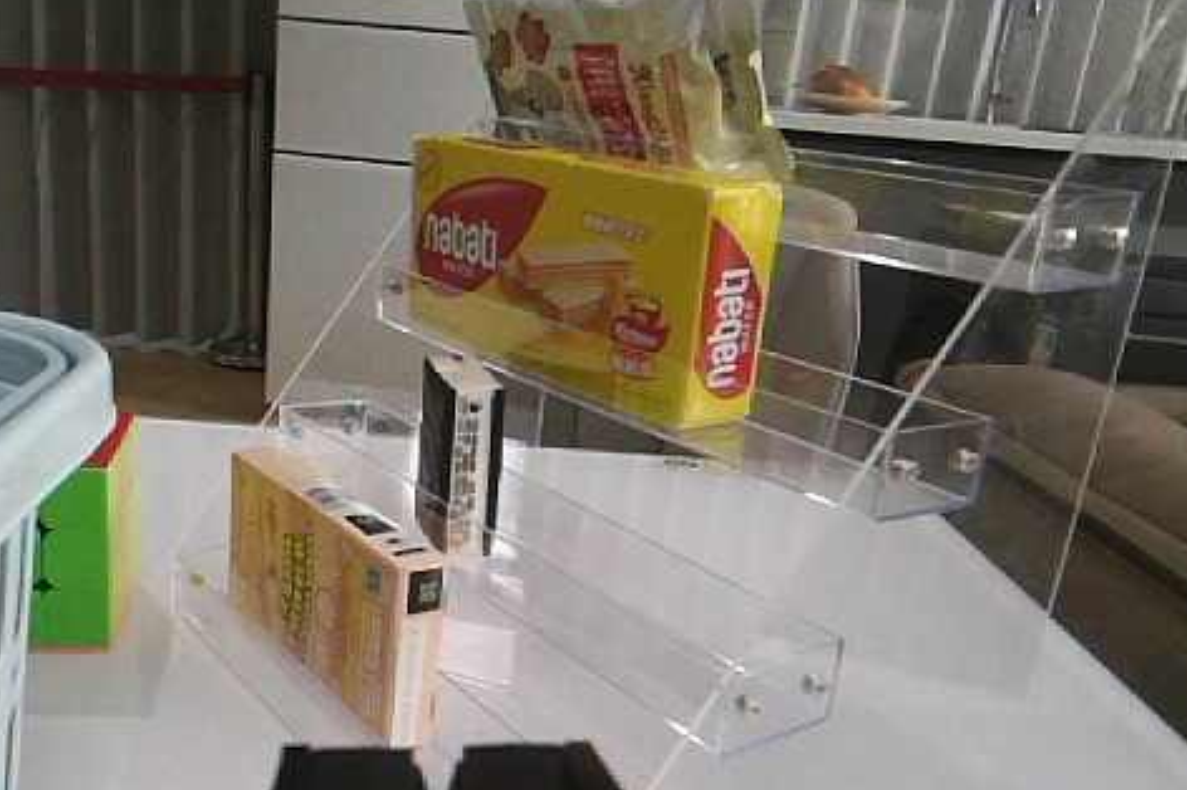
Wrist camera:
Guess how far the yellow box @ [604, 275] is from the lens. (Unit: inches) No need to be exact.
roughly 19 in

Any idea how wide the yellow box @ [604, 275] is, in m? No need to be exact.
roughly 0.09 m

